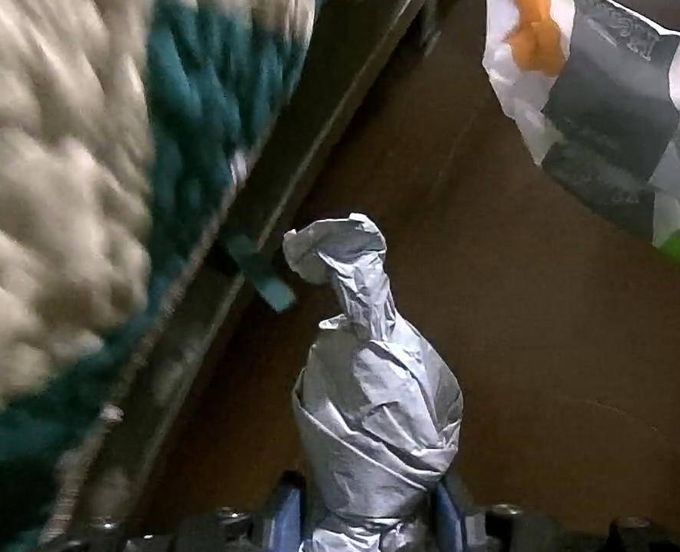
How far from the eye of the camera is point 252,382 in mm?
392

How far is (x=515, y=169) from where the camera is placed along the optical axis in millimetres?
453

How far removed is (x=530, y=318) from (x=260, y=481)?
9.02 inches

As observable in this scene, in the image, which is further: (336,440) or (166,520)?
(166,520)

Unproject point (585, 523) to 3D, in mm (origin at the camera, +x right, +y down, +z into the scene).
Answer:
(179, 177, 365)

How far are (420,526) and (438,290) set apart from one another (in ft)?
1.003

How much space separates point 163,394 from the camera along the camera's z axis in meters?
0.312

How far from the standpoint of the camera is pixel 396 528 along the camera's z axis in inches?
4.99

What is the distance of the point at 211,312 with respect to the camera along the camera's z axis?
1.097 feet

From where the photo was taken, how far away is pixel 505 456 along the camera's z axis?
38.5 centimetres

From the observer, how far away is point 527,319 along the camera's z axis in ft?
1.359

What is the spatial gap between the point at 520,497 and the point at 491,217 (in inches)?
8.43

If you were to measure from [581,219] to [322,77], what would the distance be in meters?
0.232

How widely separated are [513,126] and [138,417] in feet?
1.211

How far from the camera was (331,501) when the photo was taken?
12.9 centimetres

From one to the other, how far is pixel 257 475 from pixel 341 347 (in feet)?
0.901

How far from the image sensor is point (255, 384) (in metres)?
0.392

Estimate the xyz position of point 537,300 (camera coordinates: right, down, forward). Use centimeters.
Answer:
(14.9, 1.6, 41.8)

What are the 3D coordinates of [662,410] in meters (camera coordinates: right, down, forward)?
(0.248, 0.098, 0.384)

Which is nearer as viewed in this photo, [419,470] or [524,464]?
[419,470]

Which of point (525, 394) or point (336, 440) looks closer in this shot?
point (336, 440)
